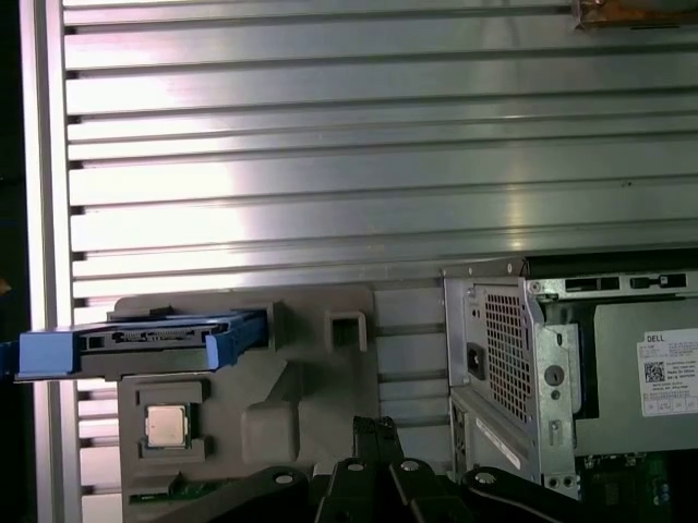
### Check whether the distance from the camera to the holder at x=274, y=393 is below 15cm. (yes/no)
no

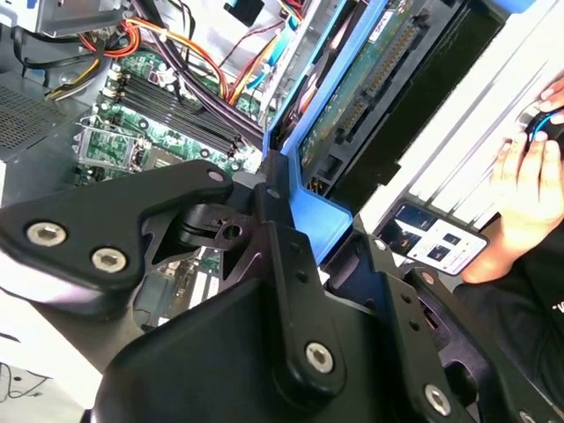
### Check whether the distance from the camera to pixel x=87, y=29 is below 20cm. (yes/no)
no

